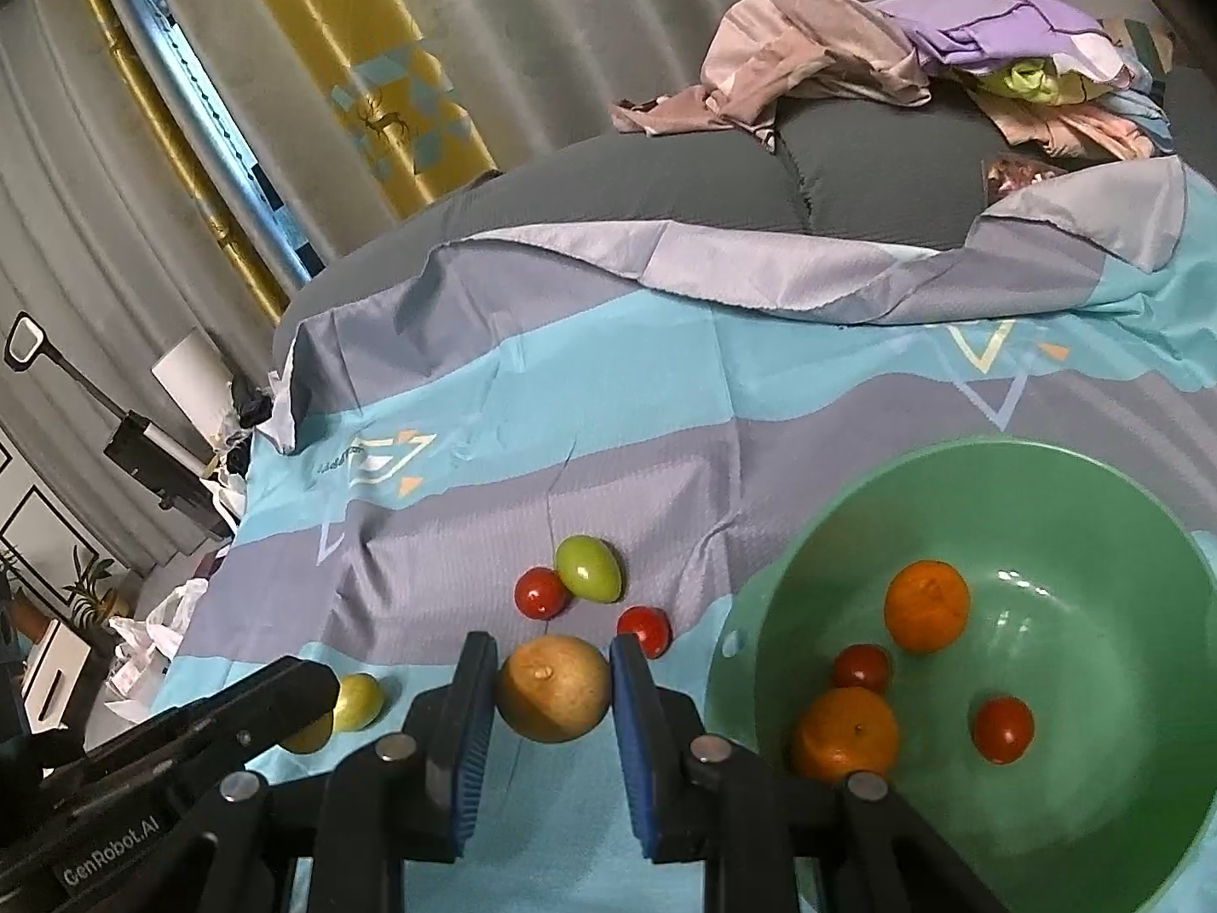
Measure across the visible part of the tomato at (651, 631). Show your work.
Physical span ≈ 2.9 cm
Endpoints: (626, 609), (668, 645)
Span in pixels = sqrt((668 - 626)^2 + (645 - 609)^2) = 55 px
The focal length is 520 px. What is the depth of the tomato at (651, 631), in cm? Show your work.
Distance = focal length * physical span / span in pixels = 520 * 2.9 / 55 = 27.4 cm
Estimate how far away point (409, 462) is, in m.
0.523
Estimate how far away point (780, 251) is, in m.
0.412
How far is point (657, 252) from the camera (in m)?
0.481
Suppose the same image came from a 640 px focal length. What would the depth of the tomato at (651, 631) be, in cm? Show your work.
Distance = focal length * physical span / span in pixels = 640 * 2.9 / 55 = 33.7 cm
